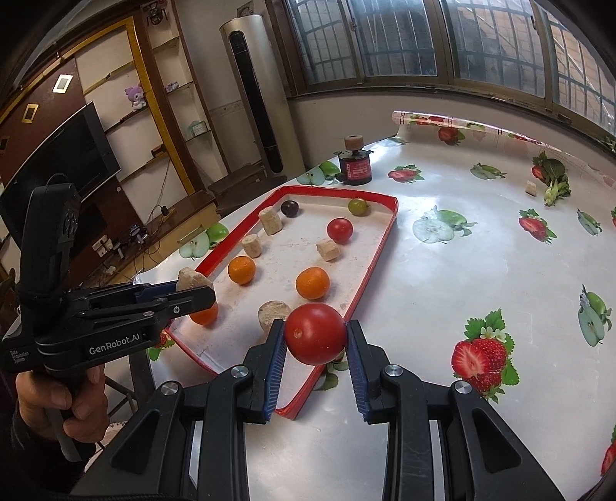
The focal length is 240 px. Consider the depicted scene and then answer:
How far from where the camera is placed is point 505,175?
36.2 centimetres

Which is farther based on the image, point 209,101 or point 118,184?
point 209,101

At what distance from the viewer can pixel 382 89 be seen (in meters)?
1.170

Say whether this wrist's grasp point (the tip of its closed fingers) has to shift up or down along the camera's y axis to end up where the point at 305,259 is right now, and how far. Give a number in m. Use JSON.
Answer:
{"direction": "up", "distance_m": 0.044}

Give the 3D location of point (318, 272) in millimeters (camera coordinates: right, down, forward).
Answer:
(4, 7, 240)

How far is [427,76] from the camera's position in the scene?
969 millimetres

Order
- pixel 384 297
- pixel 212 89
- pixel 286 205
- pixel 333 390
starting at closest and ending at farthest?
pixel 333 390 → pixel 384 297 → pixel 286 205 → pixel 212 89

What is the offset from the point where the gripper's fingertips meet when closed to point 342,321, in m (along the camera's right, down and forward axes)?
(0.013, -0.010, -0.018)

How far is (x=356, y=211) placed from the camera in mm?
334

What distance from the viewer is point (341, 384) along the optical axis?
182mm

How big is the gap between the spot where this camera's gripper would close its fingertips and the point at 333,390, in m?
0.087

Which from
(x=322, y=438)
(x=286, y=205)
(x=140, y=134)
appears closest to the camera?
(x=322, y=438)

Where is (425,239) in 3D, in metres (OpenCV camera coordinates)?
(0.144, -0.034, 0.283)

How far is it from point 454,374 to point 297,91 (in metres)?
2.249

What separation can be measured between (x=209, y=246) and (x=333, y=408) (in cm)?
31.0

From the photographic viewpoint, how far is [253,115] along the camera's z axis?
1600 millimetres

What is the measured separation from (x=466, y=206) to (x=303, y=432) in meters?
0.371

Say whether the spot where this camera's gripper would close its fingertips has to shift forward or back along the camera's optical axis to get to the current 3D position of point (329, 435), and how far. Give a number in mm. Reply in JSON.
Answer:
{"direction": "forward", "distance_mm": 23}

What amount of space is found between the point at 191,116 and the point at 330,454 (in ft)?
7.410

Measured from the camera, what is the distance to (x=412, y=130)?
53.4 cm

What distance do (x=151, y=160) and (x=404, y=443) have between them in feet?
7.201

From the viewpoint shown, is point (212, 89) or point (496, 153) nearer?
point (496, 153)

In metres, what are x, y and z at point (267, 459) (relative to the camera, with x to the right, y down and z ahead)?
(-0.038, 0.158, 0.143)

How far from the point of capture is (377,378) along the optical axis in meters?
0.076

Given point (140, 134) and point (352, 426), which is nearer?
point (352, 426)

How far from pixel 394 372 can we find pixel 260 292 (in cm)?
21.8

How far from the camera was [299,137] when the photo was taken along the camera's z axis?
2.060 m
